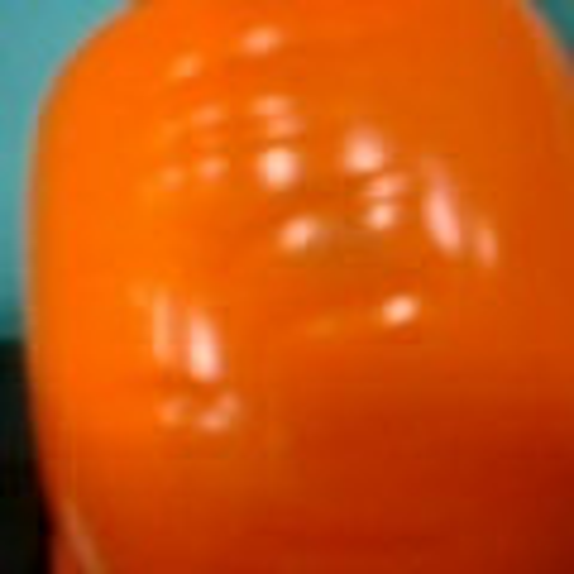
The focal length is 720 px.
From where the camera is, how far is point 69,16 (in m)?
0.157

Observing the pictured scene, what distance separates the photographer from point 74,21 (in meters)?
0.157

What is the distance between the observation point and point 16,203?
0.509ft

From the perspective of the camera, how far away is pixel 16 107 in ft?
0.508

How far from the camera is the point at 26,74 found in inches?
6.11

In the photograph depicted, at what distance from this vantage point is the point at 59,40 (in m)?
0.156

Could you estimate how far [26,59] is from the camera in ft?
0.509
